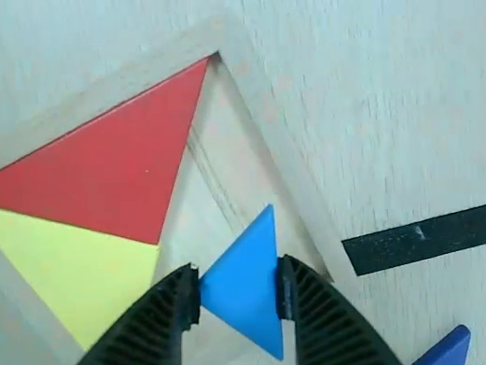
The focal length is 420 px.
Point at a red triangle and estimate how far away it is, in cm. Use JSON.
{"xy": [104, 177], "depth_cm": 15.7}
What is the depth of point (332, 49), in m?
0.160
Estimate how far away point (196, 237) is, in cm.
17.2
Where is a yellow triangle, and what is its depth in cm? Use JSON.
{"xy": [88, 274], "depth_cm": 16.7}
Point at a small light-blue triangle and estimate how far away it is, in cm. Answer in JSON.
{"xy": [237, 288], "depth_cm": 12.4}
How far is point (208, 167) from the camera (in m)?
0.165
